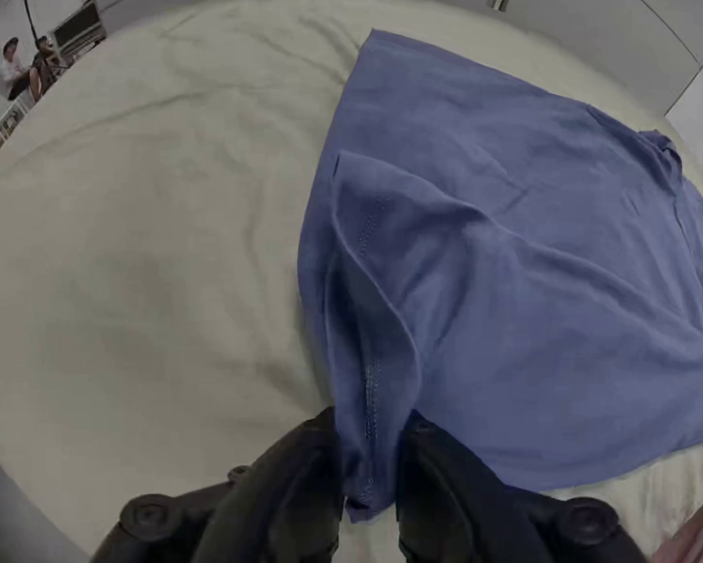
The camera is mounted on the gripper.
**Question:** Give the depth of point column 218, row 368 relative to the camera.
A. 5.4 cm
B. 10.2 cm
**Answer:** B.

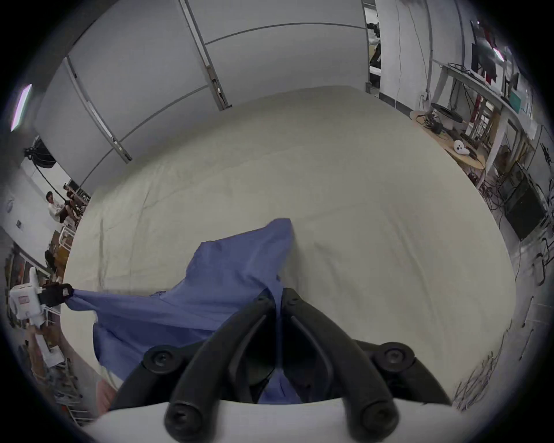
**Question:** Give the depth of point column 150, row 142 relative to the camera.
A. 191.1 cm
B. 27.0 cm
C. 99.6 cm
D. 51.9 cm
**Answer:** C.

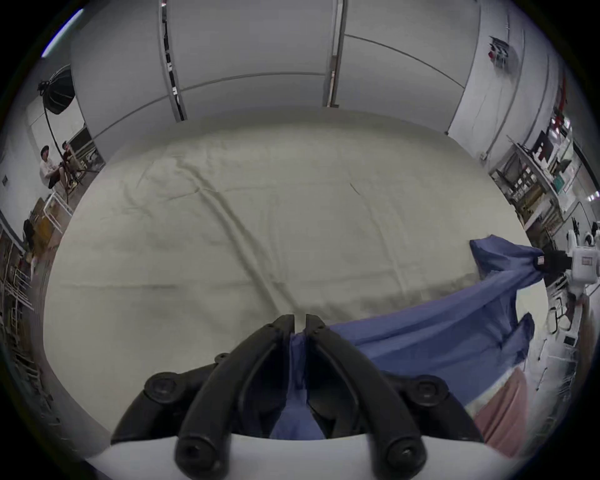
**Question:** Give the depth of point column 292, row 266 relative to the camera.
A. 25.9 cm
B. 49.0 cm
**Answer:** A.

